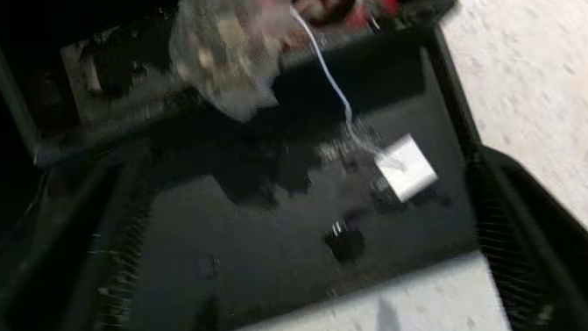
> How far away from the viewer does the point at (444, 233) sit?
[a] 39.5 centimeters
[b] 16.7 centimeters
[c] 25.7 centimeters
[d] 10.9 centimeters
c
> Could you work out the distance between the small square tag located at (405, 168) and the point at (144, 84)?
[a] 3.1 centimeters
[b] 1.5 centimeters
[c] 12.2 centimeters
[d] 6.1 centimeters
c
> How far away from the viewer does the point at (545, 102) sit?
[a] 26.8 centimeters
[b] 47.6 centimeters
a
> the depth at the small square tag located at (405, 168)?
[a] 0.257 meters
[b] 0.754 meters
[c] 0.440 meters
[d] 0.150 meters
a
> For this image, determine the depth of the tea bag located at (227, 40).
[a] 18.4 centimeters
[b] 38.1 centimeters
a
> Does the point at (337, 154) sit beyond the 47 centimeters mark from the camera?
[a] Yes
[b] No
b
